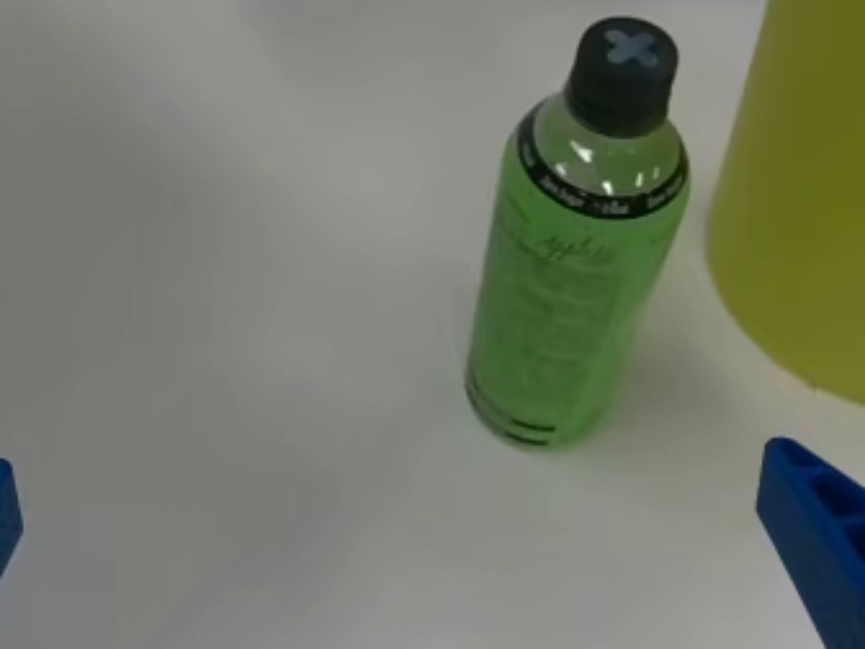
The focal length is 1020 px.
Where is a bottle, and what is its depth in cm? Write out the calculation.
Position in the image: (590, 197)
Endpoints: (495, 217), (667, 248)
Apparent size = √((667 − 495)² + (248 − 217)²) = 175 px
Actual size ≈ 5.9 cm
Distance = focal length × actual size / apparent size = 1020 × 5.9 / 175 = 34.4 cm
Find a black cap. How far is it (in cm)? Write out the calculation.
Position in the image: (616, 78)
Endpoints: (607, 135), (634, 20)
Apparent size = √((634 − 607)² + (135 − 20)²) = 118 px
Actual size ≈ 3.6 cm
Distance = focal length × actual size / apparent size = 1020 × 3.6 / 118 = 31.1 cm
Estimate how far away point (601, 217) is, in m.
0.32
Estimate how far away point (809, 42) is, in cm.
36.6
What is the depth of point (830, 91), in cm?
36.2
